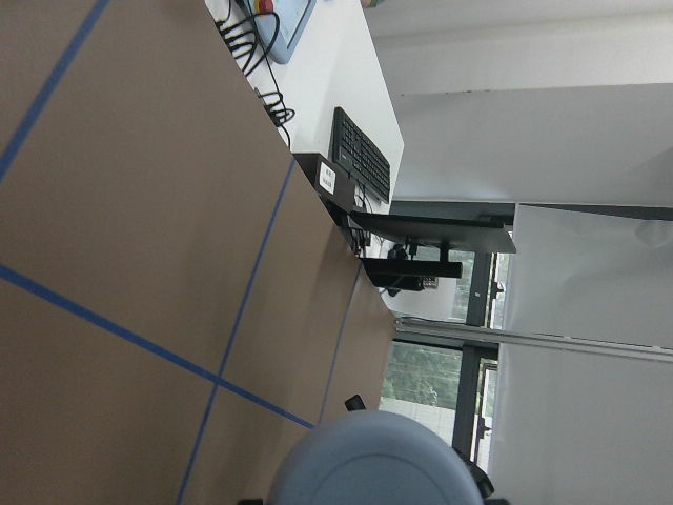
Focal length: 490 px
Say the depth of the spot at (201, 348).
Approximately 664 millimetres.
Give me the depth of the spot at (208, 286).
Approximately 665 millimetres.
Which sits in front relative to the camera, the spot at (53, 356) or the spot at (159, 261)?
The spot at (53, 356).
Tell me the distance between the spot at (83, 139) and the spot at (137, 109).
Approximately 78 millimetres.
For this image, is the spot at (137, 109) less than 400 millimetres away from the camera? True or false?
False.
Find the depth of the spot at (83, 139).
Approximately 466 millimetres.
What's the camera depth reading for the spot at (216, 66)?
Approximately 635 millimetres.
